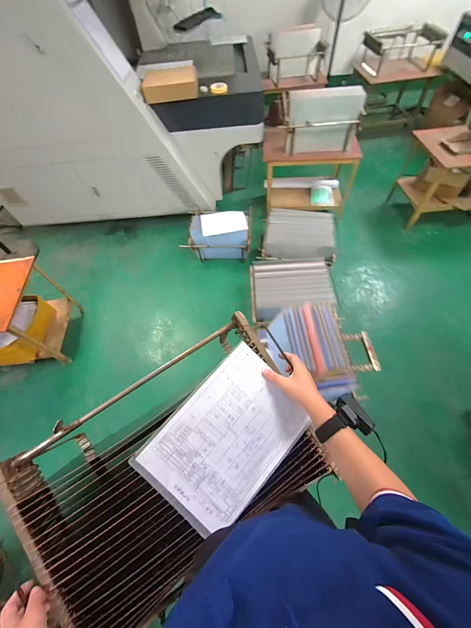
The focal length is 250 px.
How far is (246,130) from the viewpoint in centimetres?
178.0

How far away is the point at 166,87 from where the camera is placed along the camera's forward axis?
153.2cm

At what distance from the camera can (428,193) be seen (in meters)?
1.693

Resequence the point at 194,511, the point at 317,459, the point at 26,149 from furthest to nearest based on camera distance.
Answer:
1. the point at 26,149
2. the point at 317,459
3. the point at 194,511

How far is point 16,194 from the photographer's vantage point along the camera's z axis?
181.8cm

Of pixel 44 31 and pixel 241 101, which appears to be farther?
pixel 241 101

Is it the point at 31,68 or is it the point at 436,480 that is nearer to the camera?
the point at 436,480

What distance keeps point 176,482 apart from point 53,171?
7.251 ft

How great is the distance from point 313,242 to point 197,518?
1.551 m

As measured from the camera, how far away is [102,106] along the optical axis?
1.530m

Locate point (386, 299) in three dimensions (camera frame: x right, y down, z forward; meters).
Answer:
(0.976, -0.091, 1.632)

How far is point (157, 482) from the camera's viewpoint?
45.1 cm

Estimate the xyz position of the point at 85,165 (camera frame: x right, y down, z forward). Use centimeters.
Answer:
(-106.5, -105.2, 178.6)

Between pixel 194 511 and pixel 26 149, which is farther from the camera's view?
pixel 26 149

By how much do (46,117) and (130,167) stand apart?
504 mm

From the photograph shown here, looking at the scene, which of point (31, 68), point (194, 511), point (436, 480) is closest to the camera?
point (194, 511)

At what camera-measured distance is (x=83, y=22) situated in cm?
123.0

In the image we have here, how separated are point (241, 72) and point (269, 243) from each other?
4.149 ft

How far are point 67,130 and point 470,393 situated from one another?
2.737m

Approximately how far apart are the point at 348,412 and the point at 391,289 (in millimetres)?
1525

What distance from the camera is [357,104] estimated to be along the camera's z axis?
1417mm

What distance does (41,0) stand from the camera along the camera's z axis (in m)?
1.154

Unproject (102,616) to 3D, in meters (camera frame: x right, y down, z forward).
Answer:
(-0.226, 0.515, 0.412)
